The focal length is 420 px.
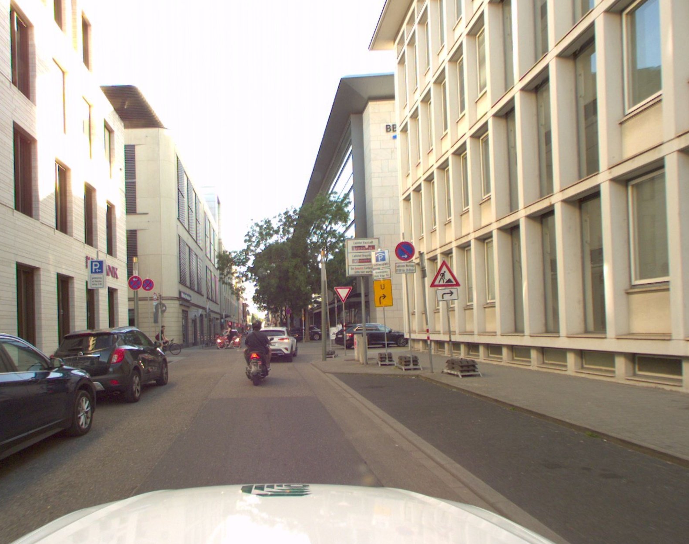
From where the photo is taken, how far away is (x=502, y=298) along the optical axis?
511 inches

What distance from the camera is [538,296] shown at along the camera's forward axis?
38.5ft

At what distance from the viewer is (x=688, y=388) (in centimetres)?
778

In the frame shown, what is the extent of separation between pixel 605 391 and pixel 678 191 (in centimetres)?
340

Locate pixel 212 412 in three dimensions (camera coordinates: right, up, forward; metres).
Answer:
(-2.42, -2.51, 7.16)

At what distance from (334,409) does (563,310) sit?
5945 mm

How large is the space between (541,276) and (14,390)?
1159 cm

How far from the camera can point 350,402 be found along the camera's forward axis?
842cm

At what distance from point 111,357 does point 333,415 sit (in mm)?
4623

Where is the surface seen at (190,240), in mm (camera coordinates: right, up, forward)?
(-15406, 3131, 40407)

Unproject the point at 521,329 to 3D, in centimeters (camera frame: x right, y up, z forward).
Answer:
(477, -166, 1276)

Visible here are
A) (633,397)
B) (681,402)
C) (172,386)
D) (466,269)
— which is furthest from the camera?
(466,269)

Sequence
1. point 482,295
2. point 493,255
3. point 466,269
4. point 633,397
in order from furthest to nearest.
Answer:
1. point 466,269
2. point 482,295
3. point 493,255
4. point 633,397

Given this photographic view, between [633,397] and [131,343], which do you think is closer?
[633,397]

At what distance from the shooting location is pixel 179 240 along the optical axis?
35.3 metres

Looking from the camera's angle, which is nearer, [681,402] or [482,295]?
[681,402]

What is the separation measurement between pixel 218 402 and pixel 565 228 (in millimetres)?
8514

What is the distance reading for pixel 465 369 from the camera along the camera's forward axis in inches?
428

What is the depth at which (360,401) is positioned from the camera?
8441 mm

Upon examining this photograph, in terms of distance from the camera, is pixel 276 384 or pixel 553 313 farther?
pixel 553 313

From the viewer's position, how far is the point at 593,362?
10016 millimetres

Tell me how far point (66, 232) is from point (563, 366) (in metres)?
16.2

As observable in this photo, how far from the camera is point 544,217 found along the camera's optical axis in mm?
11866
